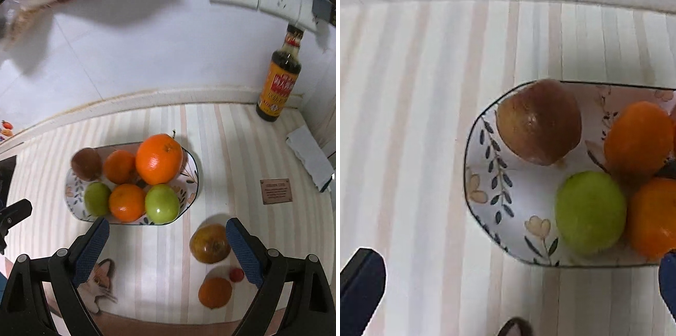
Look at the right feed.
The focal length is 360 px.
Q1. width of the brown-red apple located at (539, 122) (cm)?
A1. About 6.4 centimetres

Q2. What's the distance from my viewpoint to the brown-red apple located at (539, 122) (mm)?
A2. About 255 millimetres

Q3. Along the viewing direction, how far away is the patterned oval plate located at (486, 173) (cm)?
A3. About 29.2 centimetres

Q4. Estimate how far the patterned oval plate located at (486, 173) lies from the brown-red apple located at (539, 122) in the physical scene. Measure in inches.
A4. About 2.7 inches

